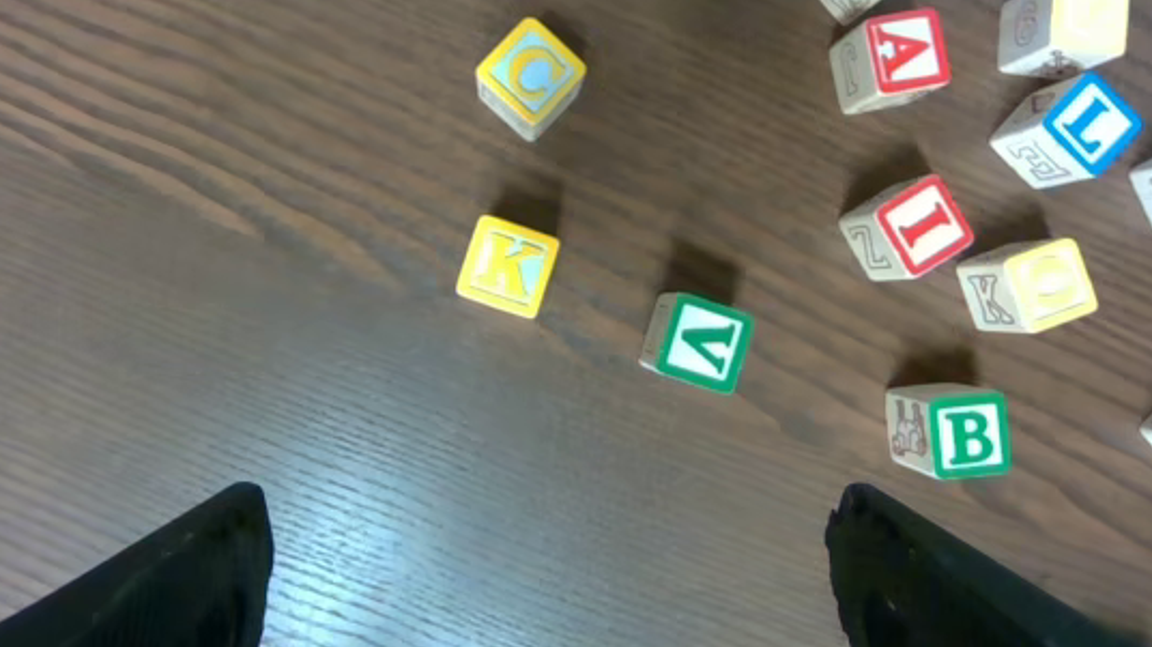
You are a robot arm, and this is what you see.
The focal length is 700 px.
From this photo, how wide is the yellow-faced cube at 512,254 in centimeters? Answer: 3.0
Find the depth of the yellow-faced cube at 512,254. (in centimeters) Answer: 24.8
